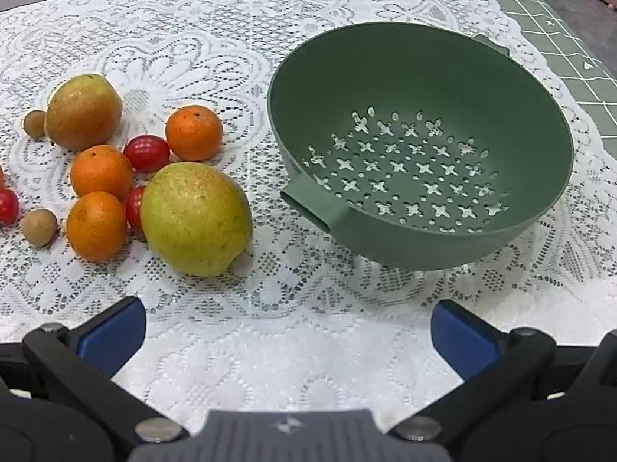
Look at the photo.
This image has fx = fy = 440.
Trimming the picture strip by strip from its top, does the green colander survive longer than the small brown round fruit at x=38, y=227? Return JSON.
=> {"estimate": "no"}
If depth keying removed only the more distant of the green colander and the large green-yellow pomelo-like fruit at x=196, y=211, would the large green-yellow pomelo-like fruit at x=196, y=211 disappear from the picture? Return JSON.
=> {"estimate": "no"}
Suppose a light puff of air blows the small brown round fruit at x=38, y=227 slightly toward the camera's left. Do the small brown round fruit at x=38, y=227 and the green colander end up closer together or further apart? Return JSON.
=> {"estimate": "further apart"}
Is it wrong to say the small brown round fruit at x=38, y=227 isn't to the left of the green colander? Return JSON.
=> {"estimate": "yes"}
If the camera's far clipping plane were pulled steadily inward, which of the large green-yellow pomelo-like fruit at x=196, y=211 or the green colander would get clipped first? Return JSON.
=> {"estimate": "the green colander"}
